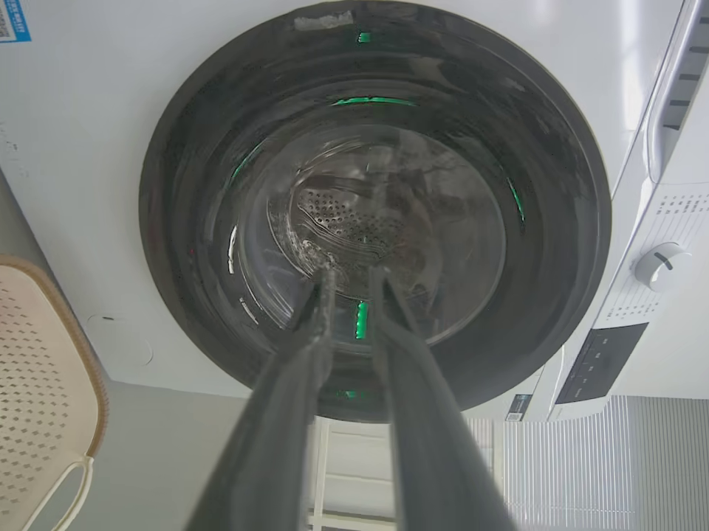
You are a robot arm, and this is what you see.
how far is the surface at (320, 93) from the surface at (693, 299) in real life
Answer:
59.5 centimetres
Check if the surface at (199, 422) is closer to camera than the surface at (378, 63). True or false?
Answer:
false
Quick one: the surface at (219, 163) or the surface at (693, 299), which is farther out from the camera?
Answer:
the surface at (693, 299)
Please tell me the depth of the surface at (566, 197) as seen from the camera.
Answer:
33.6 centimetres
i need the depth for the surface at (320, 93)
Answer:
32.4 centimetres
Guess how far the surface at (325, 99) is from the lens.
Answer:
32.8 centimetres
